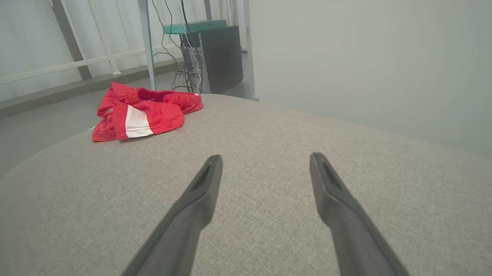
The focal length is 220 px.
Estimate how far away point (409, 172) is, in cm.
26.7
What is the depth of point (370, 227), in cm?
6.9
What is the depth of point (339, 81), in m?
0.657
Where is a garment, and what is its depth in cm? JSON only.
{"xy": [140, 113], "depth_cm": 40.6}
